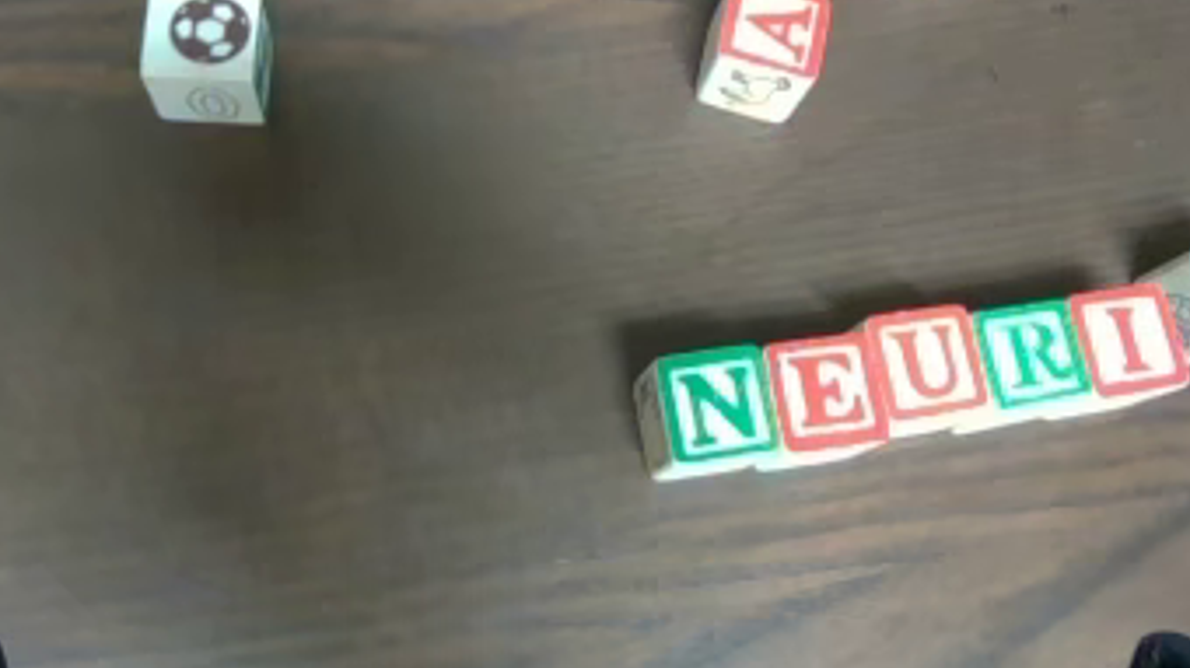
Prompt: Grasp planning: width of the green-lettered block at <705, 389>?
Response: 1.3 in

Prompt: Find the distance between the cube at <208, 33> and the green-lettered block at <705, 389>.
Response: 6.5 in

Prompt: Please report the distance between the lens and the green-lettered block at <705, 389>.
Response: 11.7 in

